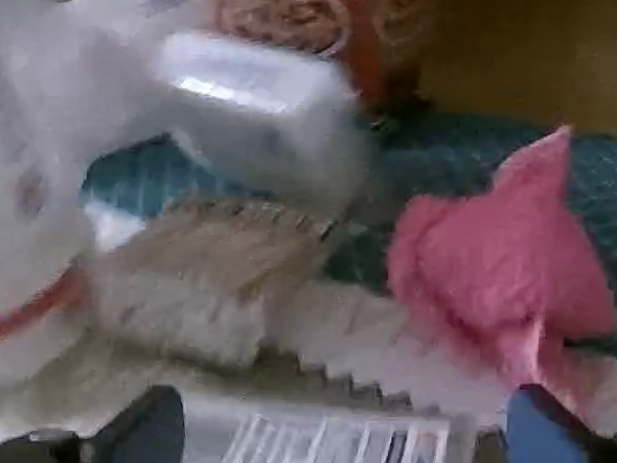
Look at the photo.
If the camera pans right, does the pink soft toy leave the frame earlier or later than whatever is at the centre right now?
later

Which side of the image centre has room free of the pink soft toy, left or right?
left

